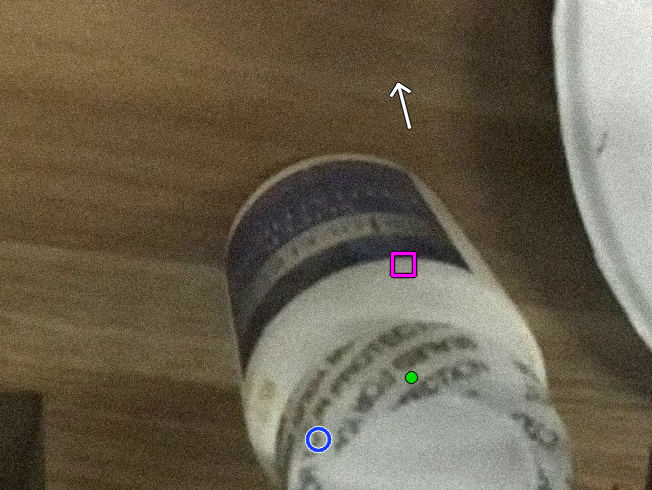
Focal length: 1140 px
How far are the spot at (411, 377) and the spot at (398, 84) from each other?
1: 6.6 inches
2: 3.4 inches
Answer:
2: 3.4 inches
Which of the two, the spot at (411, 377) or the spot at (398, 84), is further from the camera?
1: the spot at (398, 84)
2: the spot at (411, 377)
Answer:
1: the spot at (398, 84)
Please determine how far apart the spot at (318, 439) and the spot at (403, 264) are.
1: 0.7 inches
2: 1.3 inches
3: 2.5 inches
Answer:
2: 1.3 inches
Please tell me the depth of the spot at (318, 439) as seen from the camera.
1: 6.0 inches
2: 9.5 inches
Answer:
1: 6.0 inches
